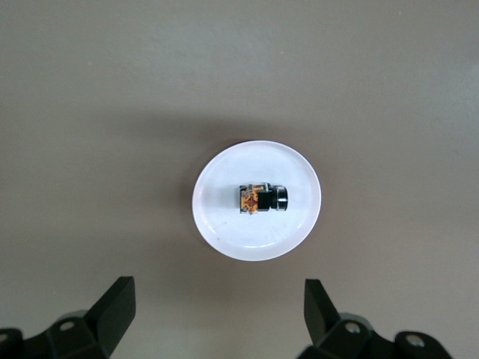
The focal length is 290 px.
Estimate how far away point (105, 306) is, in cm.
12.1
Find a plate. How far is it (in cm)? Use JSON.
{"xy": [262, 235], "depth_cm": 44.8}
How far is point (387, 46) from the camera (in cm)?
38.0
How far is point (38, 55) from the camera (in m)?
0.347
